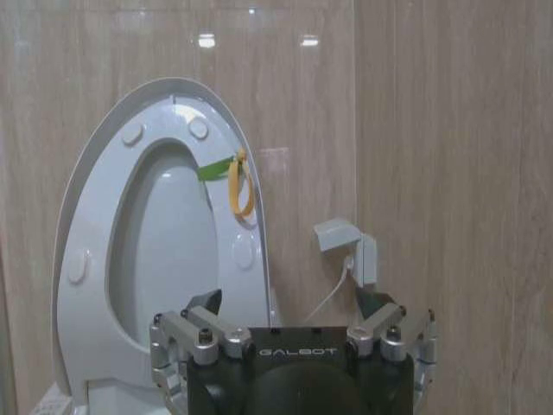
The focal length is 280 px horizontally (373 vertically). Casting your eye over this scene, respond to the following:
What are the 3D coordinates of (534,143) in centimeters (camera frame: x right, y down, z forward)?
(27.5, -5.7, 29.8)

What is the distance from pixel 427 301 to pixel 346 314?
378 mm

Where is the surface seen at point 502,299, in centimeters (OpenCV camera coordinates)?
(27.4, 7.9, 34.0)

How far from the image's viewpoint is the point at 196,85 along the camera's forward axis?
0.59m

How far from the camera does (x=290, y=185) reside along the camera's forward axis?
2.822 feet

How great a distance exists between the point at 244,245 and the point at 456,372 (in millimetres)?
371

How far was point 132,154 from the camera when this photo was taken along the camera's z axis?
547mm

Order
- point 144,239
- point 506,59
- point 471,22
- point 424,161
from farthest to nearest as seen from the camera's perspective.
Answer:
1. point 144,239
2. point 424,161
3. point 471,22
4. point 506,59

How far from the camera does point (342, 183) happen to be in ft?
2.85

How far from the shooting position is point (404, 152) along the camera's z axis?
56.7 cm

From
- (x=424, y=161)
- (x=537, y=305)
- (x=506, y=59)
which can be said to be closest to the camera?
(x=537, y=305)

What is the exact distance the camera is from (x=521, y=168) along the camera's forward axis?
0.31 m

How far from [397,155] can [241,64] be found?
19.48 inches

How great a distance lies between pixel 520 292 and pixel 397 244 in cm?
29.2

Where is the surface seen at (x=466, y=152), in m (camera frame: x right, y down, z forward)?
(0.268, -0.066, 0.397)

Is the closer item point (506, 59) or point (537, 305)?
point (537, 305)

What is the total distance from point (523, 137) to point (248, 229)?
0.40 m

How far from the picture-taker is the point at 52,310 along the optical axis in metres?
0.49

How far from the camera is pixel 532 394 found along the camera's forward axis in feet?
1.00

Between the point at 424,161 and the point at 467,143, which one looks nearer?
the point at 467,143

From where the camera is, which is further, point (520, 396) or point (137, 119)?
point (137, 119)

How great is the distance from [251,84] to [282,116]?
0.12 m

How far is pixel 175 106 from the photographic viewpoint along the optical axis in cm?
57.9
